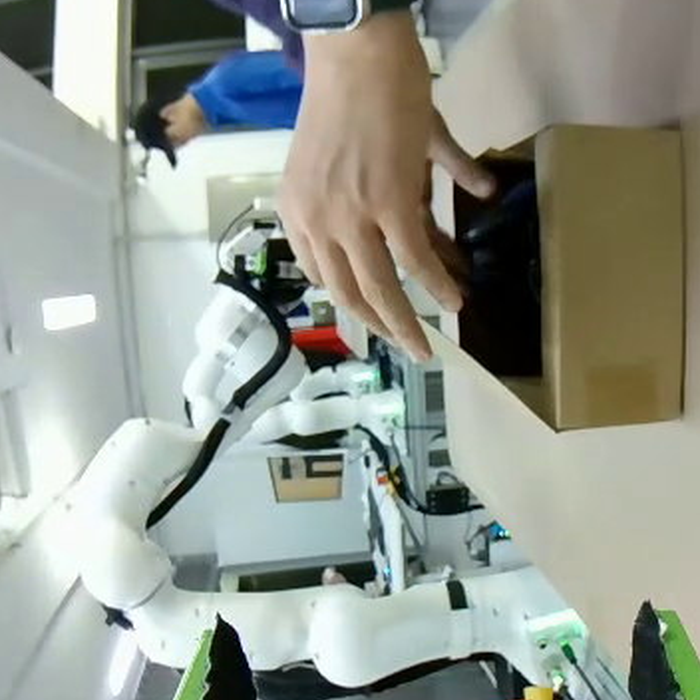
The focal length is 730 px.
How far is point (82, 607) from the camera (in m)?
3.77
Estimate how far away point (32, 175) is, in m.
3.59
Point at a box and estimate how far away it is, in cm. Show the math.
Pixel: (573, 323)
Edge pixels: (559, 126), (559, 428)
Size in the image = 428 - 126 = 302 px
Real size ≈ 18.3 cm
Depth = focal length · real size / size in the image = 730 · 18.3 / 302 = 44.2 cm
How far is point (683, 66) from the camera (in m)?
0.38
